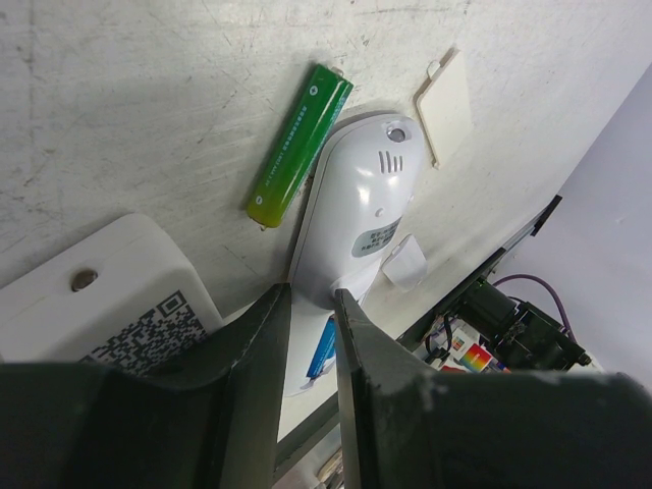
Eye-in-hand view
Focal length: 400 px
What length does the green battery near (327, 91) have (mm)? -> My estimate is 42 mm.
i need the depth for the QR label near (168, 328)
Use mm. -> Approximately 85 mm.
